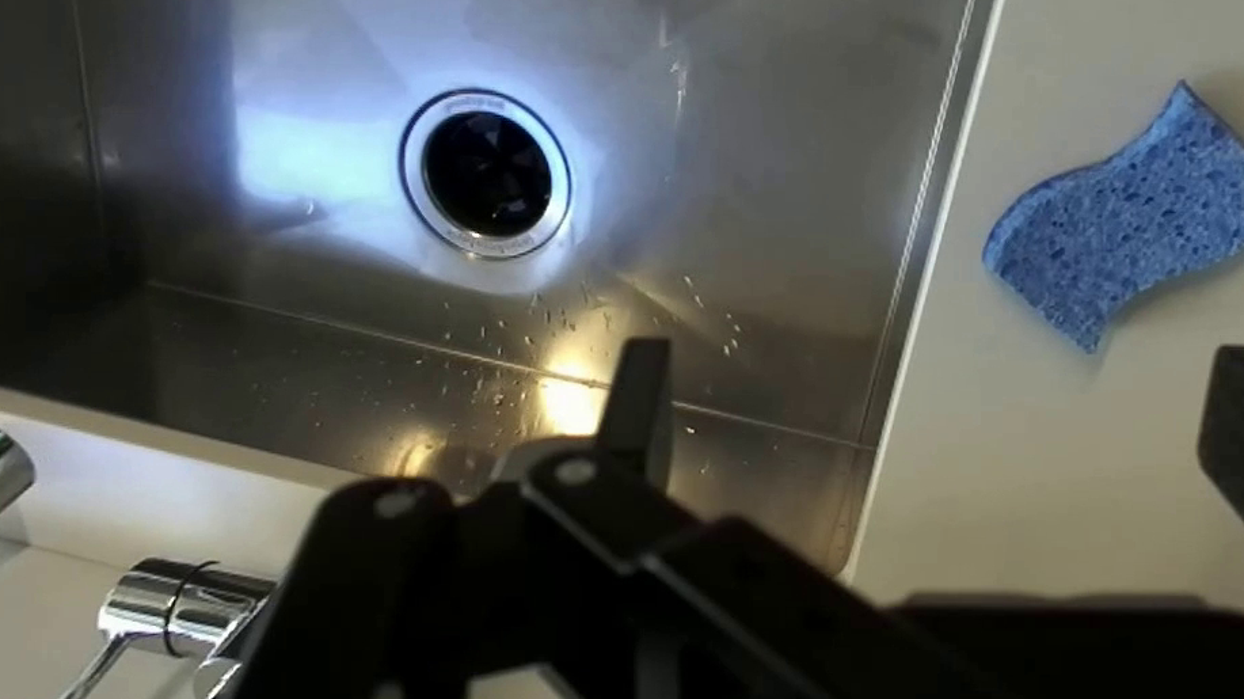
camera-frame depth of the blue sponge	41.7cm.
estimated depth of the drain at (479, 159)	66.1cm.
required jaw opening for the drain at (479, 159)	11.6cm.
